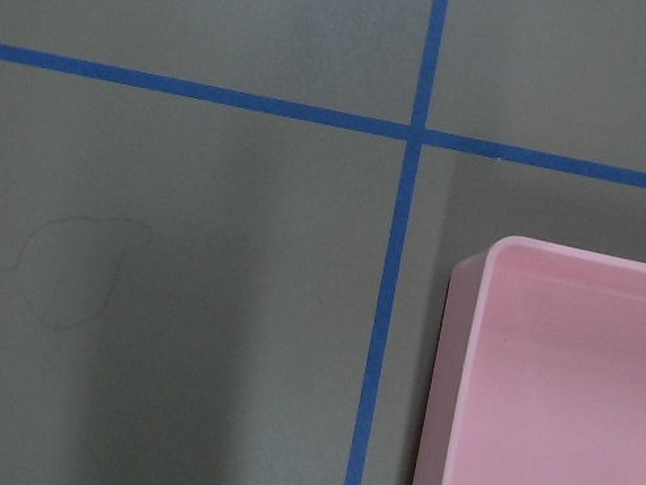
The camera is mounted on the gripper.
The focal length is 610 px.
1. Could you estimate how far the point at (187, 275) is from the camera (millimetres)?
387
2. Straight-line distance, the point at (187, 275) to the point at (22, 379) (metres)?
0.12
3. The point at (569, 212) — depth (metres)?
0.40
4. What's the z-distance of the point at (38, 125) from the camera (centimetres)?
39
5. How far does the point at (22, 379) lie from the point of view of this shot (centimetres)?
38
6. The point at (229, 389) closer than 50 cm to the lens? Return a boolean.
true
